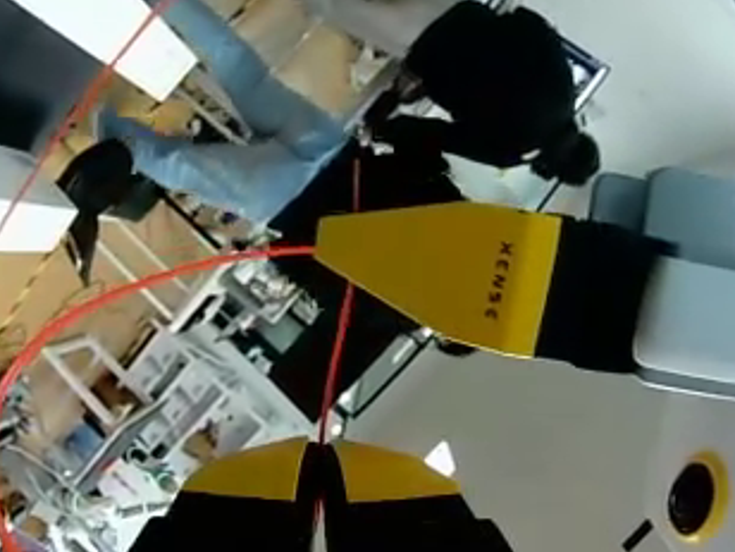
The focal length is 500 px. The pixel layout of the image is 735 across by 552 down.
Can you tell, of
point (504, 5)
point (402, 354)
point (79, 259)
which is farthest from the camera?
point (402, 354)

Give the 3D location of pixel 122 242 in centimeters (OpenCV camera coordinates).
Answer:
(-145.1, -17.8, 274.2)

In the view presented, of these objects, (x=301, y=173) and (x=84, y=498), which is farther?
(x=84, y=498)

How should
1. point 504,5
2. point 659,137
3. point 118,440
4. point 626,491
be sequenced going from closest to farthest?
point 626,491, point 504,5, point 118,440, point 659,137

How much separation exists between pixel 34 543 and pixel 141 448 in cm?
290.4

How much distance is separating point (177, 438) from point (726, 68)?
17.630 feet

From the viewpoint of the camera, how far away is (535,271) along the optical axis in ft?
0.288

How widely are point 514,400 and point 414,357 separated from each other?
298.0 cm

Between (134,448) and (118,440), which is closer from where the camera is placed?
(118,440)

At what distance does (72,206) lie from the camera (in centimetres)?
47.1

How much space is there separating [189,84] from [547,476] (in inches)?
104.39

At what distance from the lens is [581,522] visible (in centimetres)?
193.5

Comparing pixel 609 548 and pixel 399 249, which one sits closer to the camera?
pixel 399 249

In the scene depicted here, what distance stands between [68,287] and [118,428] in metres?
0.911

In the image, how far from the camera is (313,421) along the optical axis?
88.94 inches

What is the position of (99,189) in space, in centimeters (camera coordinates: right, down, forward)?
(-78.8, -24.1, 131.5)

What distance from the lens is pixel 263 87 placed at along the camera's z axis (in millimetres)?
1399

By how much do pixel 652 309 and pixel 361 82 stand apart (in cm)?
427.1

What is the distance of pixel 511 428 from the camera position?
323.7 centimetres

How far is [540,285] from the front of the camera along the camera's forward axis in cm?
8.8

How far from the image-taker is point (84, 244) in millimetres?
1185

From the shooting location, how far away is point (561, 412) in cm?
285.1

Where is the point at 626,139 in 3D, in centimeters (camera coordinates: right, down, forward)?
(239.1, -117.0, 404.3)
